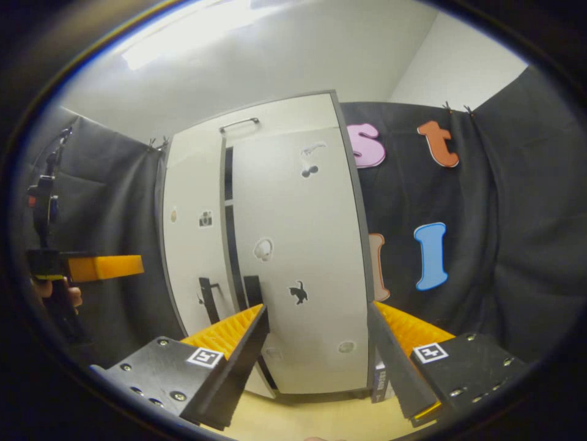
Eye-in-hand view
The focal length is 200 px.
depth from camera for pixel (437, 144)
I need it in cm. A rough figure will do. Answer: 65
